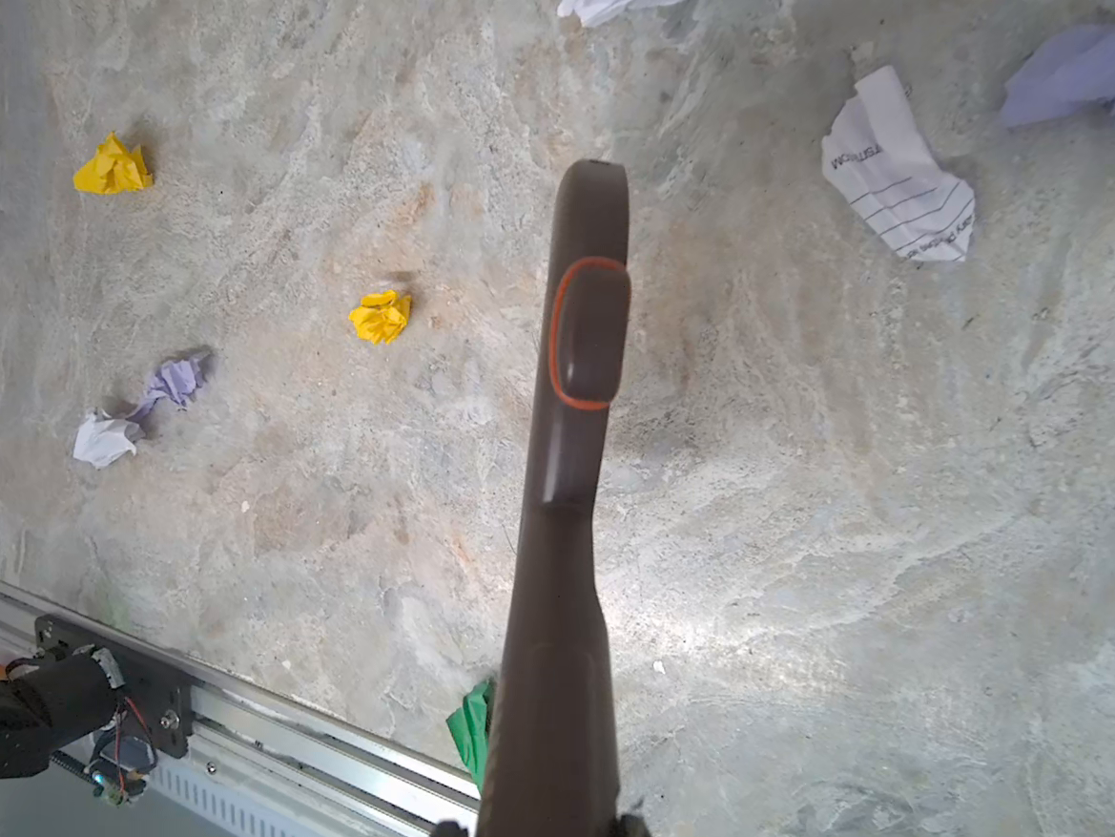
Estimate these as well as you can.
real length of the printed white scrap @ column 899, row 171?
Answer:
7.3 centimeters
